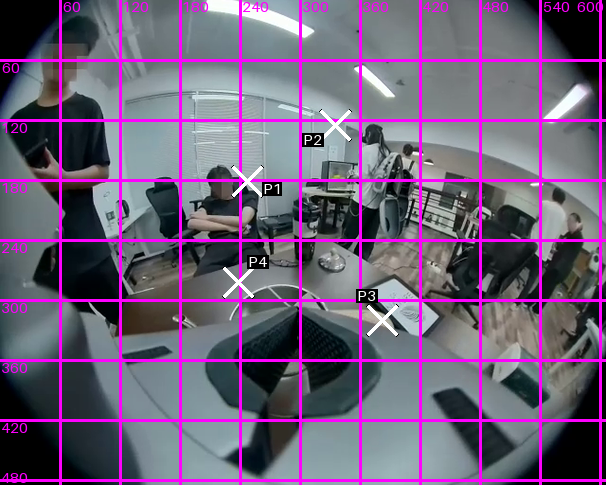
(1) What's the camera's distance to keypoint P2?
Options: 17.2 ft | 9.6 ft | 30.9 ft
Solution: 9.6 ft
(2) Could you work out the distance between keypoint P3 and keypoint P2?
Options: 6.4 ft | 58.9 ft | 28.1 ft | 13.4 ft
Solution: 13.4 ft
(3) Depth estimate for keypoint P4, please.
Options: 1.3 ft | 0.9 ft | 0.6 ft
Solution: 1.3 ft
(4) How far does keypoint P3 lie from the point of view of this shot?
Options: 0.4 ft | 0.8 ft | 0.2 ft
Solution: 0.4 ft
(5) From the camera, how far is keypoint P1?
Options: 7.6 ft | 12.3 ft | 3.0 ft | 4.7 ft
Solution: 7.6 ft
